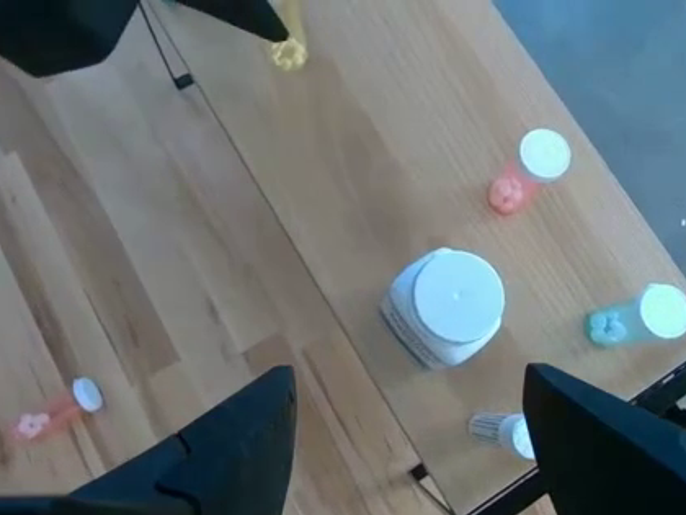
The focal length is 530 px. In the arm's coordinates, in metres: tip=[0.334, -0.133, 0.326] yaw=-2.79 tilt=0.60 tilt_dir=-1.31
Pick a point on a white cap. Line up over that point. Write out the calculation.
White cap: pixel (458, 291)
Going straight down, the gripper lands at: (355, 415)
Offset right in the image ≈ 0.033 m
Offset up in the image ≈ 0.046 m
Image right, in the arm's axes = (cos(yaw), sin(yaw)) = (cos(-2.79), sin(-2.79)) = (-0.939, -0.344)
Image up, in the arm's axes = (-sin(yaw), cos(yaw)) = (0.344, -0.939)
Move = offset right × image right + offset up × image up = 0.033 × (-0.939, -0.344) + 0.046 × (0.344, -0.939) = (-0.015, -0.055) m
Target = tip + move = (0.334, -0.133) + (-0.015, -0.055) = (0.319, -0.188) m
Distance to move = √((-0.015)² + (-0.055)²) = 0.057 m
Lined up before moving (within 0.02 m)? 0.057 ≥ 0.02, so no
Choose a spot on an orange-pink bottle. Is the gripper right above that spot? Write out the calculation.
Orange-pink bottle: pixel (541, 164)
Going straight down, the gripper lands at: (355, 415)
Offset right in the image ≈ 0.083 m
Offset up in the image ≈ 0.119 m
Image right, in the arm's axes = (cos(yaw), sin(yaw)) = (cos(-2.79), sin(-2.79)) = (-0.939, -0.344)
Image up, in the arm's axes = (-sin(yaw), cos(yaw)) = (0.344, -0.939)
Move = offset right × image right + offset up × image up = 0.083 × (-0.939, -0.344) + 0.119 × (0.344, -0.939) = (-0.037, -0.140) m
Target = tip + move = (0.334, -0.133) + (-0.037, -0.140) = (0.297, -0.273) m
Distance to move = √((-0.037)² + (-0.140)²) = 0.145 m
Lined up (within 0.02 m)? 0.145 ≥ 0.02, so no
